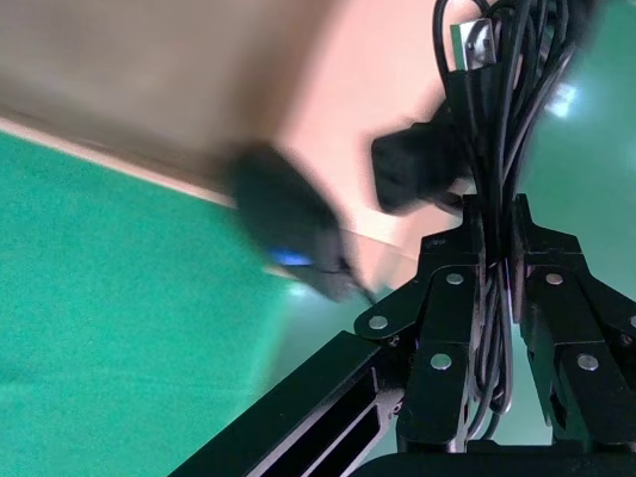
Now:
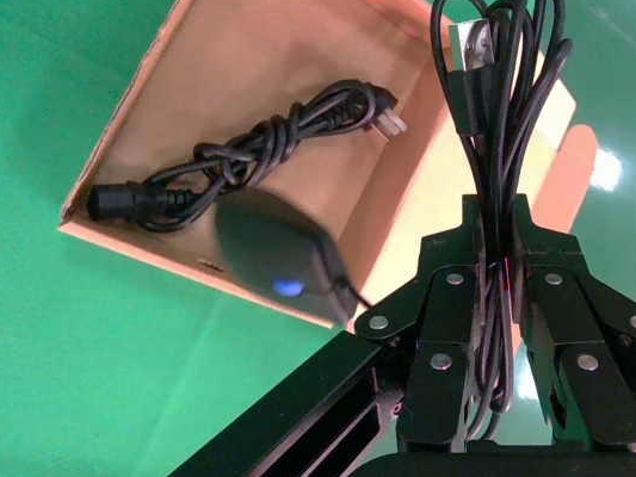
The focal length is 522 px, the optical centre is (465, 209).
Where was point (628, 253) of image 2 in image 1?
[571, 173]
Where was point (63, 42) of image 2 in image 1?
out of view
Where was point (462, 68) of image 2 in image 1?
on the gripper
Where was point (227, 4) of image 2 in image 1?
out of view
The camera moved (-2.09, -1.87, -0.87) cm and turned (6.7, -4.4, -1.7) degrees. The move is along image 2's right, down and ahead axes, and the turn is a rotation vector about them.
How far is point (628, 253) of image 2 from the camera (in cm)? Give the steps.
Match in image 1: (571, 173)
Lens distortion: small
With the camera's turn undone = (571, 173) rotated by (-6.7, 4.4, 1.7) degrees = (614, 238)
Shift in y = 238 - 253 = -15 px
Pixels from centre = 238 - 209 = 29 px
Depth = (focal length * move down - pixels from centre * move ahead) / shift = (522 * (-1.87) - 29 * (-0.87)) / (-15) = (-976.14 - (-25.23)) / (-15) = -950.91 / (-15) = 63.4 cm
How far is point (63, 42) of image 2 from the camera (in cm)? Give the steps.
Match in image 1: out of view, so can't triangulate
Depth by eye ~ 31.5 cm
